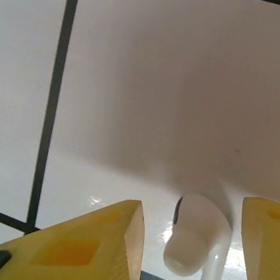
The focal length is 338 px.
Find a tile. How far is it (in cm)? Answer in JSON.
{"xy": [211, 54], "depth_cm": 10.0}
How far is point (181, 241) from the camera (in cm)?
9.5
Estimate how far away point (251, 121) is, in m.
0.100
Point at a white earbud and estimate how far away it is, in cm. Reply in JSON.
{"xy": [194, 235], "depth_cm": 9.7}
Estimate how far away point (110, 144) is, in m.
0.111
